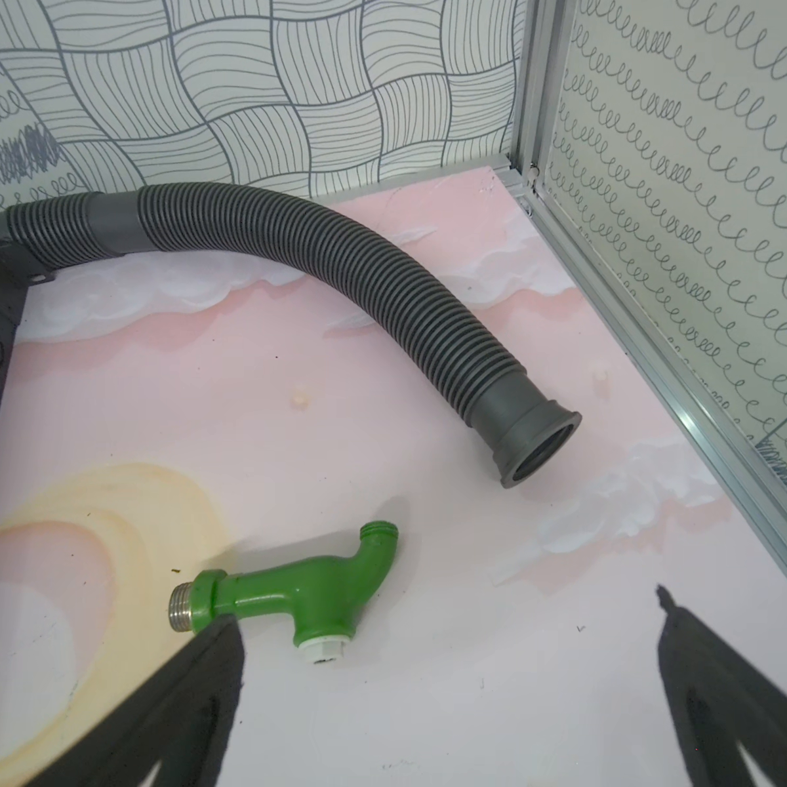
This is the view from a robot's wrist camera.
- the corrugated grey hose at <180, 217> left-right relation to gripper: left
- the green pipe fitting at <319, 588> left-right relation to gripper: left
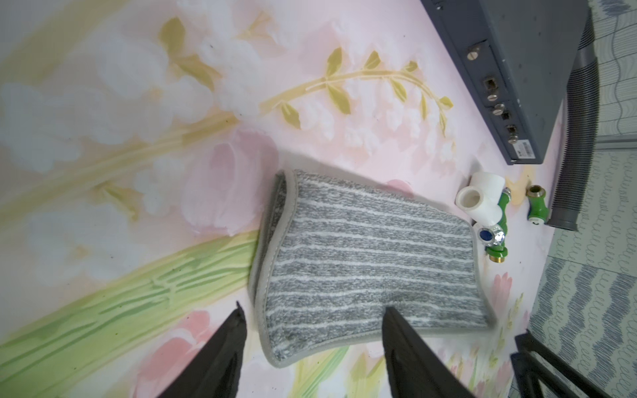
- the dark grey metal box at <512, 42> left-right relation to gripper: right
